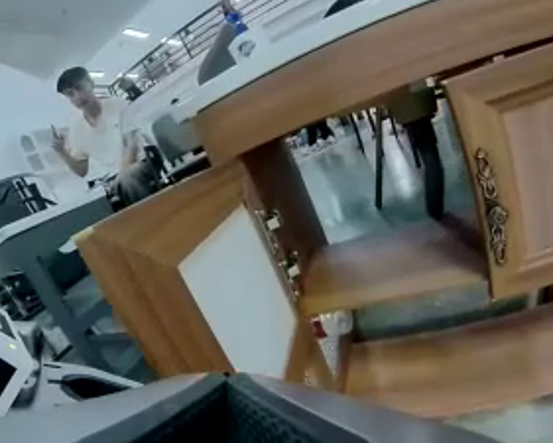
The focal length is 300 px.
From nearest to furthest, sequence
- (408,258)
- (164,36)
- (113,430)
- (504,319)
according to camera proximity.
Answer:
(113,430) < (408,258) < (504,319) < (164,36)

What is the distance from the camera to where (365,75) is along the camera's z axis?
297mm

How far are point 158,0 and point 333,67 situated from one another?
7383 millimetres

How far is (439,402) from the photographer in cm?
47.5

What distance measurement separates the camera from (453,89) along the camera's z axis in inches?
10.85

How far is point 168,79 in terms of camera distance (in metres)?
6.02

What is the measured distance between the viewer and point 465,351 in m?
0.56

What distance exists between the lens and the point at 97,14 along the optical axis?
4897 millimetres

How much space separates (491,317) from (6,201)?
2.81m

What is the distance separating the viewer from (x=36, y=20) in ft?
13.62

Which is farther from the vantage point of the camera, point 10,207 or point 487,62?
point 10,207

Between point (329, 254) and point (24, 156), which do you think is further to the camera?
point (24, 156)

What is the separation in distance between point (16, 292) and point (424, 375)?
2303mm

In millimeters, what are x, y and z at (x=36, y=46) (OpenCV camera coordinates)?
(-4923, -3808, 4525)

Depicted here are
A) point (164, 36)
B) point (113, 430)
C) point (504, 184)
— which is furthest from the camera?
point (164, 36)

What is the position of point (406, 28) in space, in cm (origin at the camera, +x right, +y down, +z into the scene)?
(13.8, -19.7, 26.9)

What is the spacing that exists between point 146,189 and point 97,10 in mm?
6338

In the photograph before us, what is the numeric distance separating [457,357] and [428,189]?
1.162 ft

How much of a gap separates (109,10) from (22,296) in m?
6.40

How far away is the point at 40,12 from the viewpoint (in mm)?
4074

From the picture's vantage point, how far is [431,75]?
0.28 meters

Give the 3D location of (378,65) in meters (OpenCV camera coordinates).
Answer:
(0.110, -0.162, 0.290)
